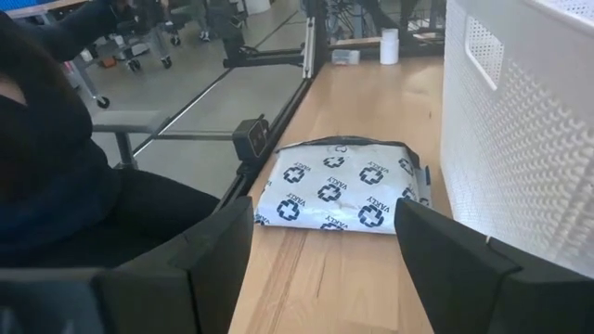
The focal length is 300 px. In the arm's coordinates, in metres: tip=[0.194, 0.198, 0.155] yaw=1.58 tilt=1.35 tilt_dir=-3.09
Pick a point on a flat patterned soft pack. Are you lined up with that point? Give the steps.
Flat patterned soft pack: at (339, 186)
Spot straight below the gripper: below the picture
Offset right in the picture ≈ 0.013 m
Offset up in the picture ≈ 0.168 m
Picture right, in the arm's axes = (cos(yaw), sin(yaw)) = (cos(1.58), sin(1.58)) = (-0.009, 1.000)
Picture up, in the arm's axes = (-sin(yaw), cos(yaw)) = (-1.000, -0.009)
Move = offset right × picture right + offset up × picture up = 0.013 × (-0.009, 1.000) + 0.168 × (-1.000, -0.009) = (-0.168, 0.011) m
Target = tip + move = (0.194, 0.198) + (-0.168, 0.011) = (0.026, 0.209) m
Distance to move = √((-0.168)² + 0.011²) = 0.168 m
Lined up (within 0.02 m)? 0.168 ≥ 0.02, so no
